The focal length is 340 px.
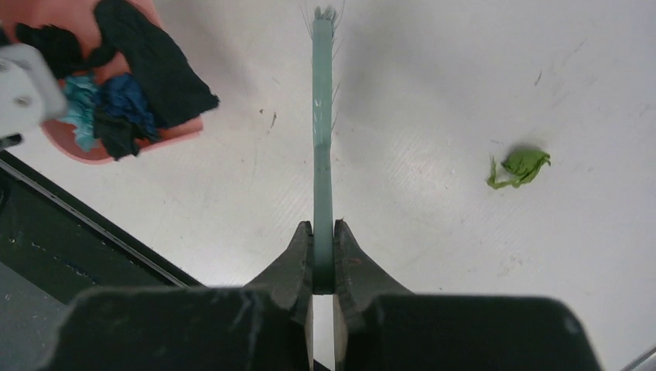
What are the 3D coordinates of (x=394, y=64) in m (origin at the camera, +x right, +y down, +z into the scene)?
(0.066, -0.123, 0.331)

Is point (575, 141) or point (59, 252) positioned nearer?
point (575, 141)

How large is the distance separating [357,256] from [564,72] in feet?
1.076

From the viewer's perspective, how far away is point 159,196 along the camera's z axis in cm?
40.9

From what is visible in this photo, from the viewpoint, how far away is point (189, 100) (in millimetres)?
264

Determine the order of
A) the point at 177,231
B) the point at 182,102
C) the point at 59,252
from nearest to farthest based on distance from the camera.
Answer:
1. the point at 182,102
2. the point at 177,231
3. the point at 59,252

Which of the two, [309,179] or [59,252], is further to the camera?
[59,252]

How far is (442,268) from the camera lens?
1.247ft

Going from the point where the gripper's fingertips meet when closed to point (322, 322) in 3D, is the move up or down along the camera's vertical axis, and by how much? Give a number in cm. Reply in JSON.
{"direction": "down", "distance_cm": 3.0}

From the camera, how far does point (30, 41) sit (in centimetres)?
26.7

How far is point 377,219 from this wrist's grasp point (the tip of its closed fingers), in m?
0.234

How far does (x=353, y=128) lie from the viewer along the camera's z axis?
354 mm

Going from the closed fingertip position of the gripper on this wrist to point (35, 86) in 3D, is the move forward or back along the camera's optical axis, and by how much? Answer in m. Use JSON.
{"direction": "forward", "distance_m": 0.043}

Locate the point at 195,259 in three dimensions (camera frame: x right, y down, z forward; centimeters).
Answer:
(-17.0, 9.0, 42.5)

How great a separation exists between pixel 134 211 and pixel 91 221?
0.072 metres

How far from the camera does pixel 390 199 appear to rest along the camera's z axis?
36.8 cm

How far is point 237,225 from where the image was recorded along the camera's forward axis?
15.88 inches

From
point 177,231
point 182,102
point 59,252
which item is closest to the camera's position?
point 182,102

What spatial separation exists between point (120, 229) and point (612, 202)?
0.570 m

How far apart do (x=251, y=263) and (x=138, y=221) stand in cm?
15.6

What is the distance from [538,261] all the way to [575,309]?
0.074 m

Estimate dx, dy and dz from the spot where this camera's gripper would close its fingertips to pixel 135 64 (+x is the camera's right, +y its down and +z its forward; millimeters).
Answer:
(-145, -112, 102)

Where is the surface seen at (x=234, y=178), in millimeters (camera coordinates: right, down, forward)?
(-109, -11, 388)

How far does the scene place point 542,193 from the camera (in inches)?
13.49

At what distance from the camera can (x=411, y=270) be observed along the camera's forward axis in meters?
0.386

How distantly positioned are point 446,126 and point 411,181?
0.067m

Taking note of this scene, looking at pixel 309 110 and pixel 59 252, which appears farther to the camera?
pixel 59 252
